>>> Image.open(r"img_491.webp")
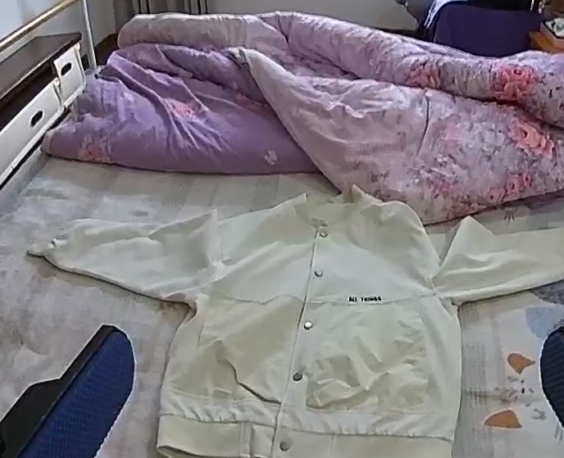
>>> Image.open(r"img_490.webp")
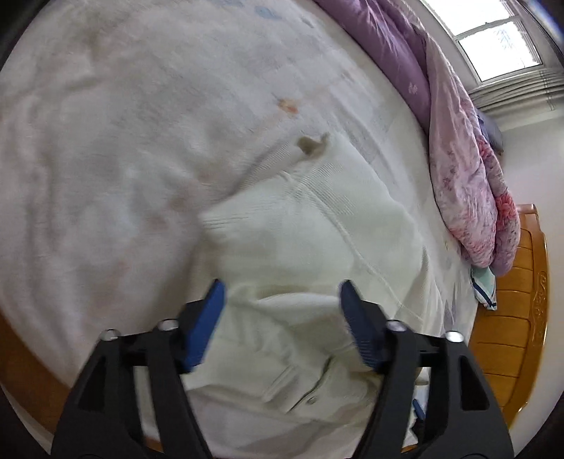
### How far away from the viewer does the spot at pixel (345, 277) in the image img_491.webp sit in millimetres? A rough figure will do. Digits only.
998

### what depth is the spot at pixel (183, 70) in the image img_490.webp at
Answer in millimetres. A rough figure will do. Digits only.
184

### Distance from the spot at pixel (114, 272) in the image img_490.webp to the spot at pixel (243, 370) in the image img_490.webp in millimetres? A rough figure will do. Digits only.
151

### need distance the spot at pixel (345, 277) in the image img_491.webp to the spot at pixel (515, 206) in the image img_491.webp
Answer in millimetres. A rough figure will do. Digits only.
476

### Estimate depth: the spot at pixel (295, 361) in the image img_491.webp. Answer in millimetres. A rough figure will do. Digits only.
854

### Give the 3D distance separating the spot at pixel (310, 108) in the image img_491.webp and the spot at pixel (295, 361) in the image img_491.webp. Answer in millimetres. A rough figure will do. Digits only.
652

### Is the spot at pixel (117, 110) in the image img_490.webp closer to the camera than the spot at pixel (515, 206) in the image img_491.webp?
Yes

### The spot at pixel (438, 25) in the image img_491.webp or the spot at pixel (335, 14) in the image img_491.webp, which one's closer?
spot at pixel (438, 25) in the image img_491.webp

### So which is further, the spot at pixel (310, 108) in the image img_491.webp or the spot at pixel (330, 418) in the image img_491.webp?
spot at pixel (310, 108) in the image img_491.webp

